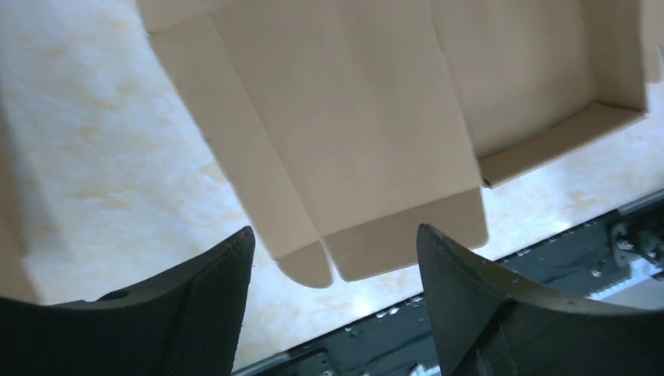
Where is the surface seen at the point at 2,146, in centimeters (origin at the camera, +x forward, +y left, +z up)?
(30.7, 30.7, 3.8)

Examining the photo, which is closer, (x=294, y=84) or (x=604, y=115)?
(x=294, y=84)

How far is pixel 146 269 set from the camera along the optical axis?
0.367 metres

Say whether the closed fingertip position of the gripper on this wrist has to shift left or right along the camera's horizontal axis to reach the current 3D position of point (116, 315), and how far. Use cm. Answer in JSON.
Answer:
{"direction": "left", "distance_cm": 3.6}

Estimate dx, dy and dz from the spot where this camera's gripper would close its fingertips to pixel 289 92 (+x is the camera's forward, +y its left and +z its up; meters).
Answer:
(0.191, 0.049, 0.115)

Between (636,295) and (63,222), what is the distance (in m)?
0.751

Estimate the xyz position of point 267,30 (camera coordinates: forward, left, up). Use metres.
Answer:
(0.321, 0.067, 0.150)

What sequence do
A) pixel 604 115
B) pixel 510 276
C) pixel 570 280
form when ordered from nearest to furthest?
1. pixel 510 276
2. pixel 604 115
3. pixel 570 280

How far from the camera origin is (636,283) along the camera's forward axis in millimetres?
491

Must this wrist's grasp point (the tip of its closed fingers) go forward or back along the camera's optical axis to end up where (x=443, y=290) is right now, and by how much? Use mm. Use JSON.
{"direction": "back", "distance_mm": 39}

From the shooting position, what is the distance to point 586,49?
14.99 inches

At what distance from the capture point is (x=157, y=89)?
0.319 meters

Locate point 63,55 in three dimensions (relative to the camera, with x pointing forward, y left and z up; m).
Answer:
(0.298, 0.245, 0.119)

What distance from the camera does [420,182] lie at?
39.2 centimetres

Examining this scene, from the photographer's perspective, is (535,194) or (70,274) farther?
(535,194)

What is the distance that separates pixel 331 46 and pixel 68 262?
0.352 meters

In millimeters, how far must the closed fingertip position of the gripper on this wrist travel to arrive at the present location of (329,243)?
250

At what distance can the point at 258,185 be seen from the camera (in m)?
0.361

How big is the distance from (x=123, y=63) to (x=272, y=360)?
0.372 m

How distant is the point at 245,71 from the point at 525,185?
35.3cm

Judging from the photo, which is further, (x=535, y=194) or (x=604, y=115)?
(x=535, y=194)

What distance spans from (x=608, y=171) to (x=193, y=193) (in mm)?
509

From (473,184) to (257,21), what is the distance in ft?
0.973

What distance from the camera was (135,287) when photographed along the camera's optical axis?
81mm

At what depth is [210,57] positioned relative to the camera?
319 millimetres

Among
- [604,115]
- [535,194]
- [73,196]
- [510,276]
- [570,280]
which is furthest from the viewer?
[570,280]

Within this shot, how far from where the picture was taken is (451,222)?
0.414m
